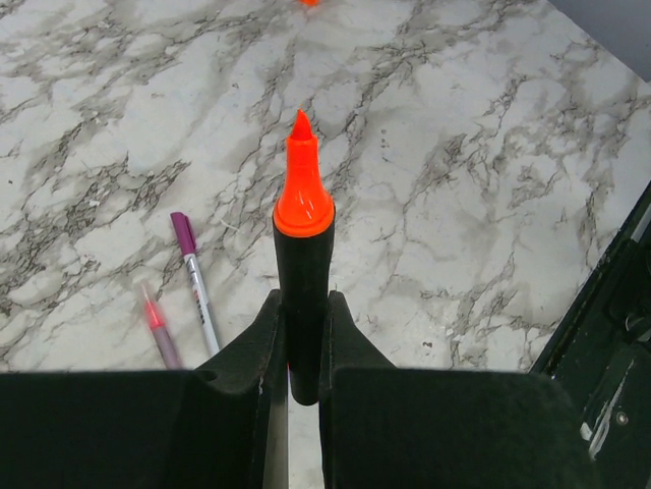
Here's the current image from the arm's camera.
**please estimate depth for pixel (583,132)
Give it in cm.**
50.3 centimeters

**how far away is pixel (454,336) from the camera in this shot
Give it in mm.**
381 millimeters

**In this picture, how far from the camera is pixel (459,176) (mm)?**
442 millimeters

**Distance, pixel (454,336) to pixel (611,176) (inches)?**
12.1 inches

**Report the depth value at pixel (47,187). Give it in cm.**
35.0 centimeters

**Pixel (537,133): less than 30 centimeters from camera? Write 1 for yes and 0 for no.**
0

